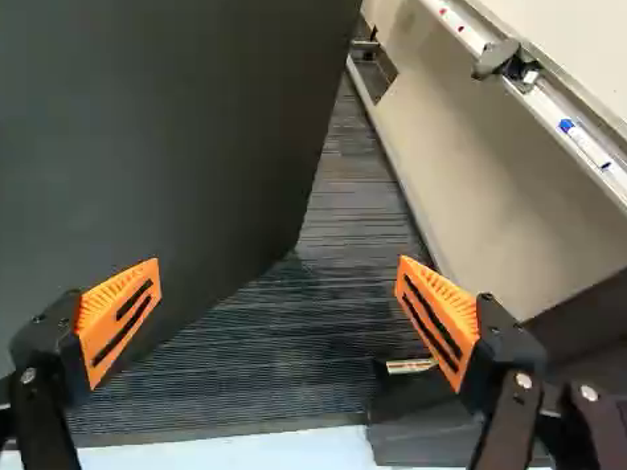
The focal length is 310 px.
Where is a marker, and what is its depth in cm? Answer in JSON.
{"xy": [574, 133], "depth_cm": 56.6}
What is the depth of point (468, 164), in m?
1.037
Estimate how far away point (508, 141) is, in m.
0.897
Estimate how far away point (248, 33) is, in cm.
42.3
